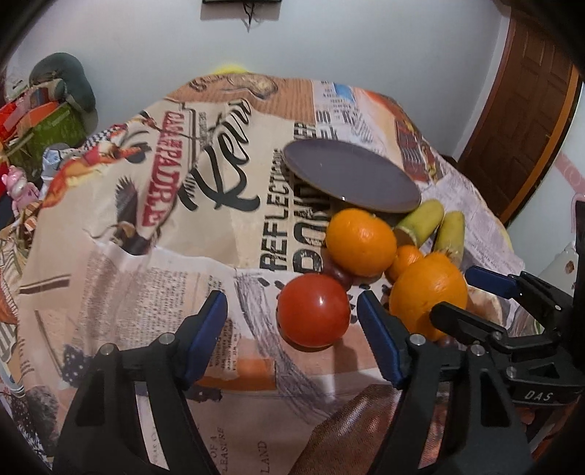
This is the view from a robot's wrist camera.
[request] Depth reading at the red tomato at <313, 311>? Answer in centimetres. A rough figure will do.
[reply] Around 13 cm
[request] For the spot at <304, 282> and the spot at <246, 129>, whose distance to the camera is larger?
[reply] The spot at <246, 129>
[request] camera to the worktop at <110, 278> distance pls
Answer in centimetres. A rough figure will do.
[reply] Around 15 cm
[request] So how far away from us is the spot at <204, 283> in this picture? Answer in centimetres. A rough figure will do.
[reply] Around 16 cm
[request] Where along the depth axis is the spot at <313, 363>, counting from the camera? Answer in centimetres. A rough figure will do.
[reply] Around 13 cm
